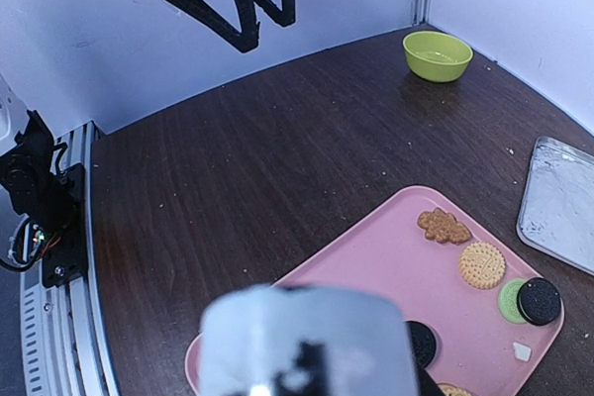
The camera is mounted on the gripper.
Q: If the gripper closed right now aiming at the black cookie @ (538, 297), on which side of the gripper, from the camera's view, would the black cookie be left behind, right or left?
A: Right
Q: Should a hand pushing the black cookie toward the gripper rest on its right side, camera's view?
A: Yes
